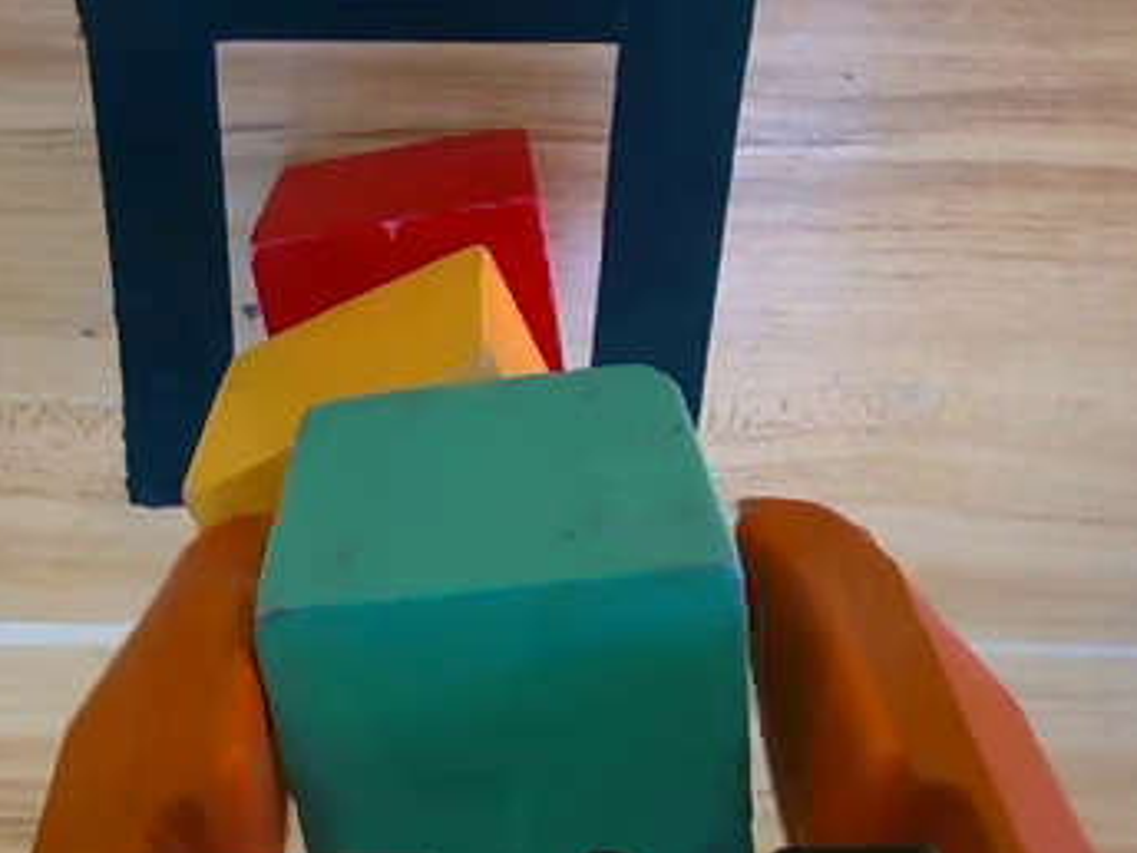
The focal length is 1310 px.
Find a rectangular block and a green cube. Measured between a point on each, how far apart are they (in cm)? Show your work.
Rectangular block: pixel (411, 219), depth ≈ 17.2 cm
Green cube: pixel (510, 623), depth ≈ 11.0 cm
Difference across the image ≈ 4.7 cm
Depth difference = 17.2 - 11.0 = 6.2 cm
Straight-line distance = √(difference across the image² + depth difference²) = √(4.7² + 6.2²) = 7.8 cm
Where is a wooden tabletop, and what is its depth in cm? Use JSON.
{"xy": [1105, 140], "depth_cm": 20.6}
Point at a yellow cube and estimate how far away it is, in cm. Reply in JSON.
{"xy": [361, 371], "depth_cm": 14.2}
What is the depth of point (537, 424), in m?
0.126
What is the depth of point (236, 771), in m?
0.100
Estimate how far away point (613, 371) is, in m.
0.131
